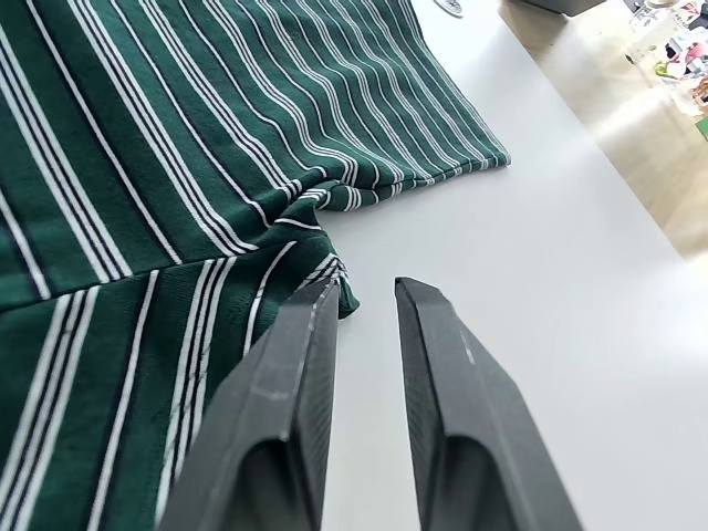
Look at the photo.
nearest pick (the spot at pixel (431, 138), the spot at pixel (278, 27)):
spot at pixel (278, 27)
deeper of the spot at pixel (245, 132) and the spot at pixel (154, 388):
spot at pixel (245, 132)
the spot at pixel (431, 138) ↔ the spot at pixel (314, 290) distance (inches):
8.5
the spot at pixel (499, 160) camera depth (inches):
11.2
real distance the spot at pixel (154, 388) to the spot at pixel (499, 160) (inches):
11.4
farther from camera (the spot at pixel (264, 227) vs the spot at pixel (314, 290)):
spot at pixel (264, 227)
